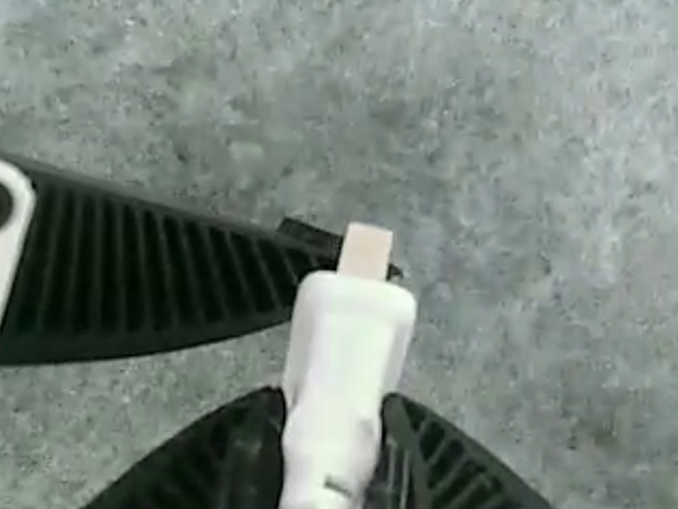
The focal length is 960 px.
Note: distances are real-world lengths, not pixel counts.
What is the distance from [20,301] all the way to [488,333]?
164 mm

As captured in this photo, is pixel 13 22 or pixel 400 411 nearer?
pixel 400 411

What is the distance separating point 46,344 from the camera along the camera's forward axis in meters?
0.111

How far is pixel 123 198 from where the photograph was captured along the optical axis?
0.117m

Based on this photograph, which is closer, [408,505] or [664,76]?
[408,505]

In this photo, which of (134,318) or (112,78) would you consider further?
(112,78)

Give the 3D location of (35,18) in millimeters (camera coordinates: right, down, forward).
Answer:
(-75, -58, 246)

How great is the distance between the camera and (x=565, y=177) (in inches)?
10.17

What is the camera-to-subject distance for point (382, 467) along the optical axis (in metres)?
0.118

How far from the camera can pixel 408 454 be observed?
11.5 centimetres

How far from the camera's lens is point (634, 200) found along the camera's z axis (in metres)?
0.260

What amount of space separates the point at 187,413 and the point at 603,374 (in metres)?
0.110

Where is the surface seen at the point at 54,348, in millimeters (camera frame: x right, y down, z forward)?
(-32, 11, 113)

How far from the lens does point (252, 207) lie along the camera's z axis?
249mm

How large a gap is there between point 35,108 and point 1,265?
0.501 ft

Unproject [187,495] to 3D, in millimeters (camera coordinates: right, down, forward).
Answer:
(-16, 26, 106)

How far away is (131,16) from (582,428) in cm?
15.8

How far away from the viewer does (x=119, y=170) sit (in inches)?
9.68

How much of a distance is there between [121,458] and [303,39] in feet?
0.379

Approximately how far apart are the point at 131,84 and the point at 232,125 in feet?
0.088

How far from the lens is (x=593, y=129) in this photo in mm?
260
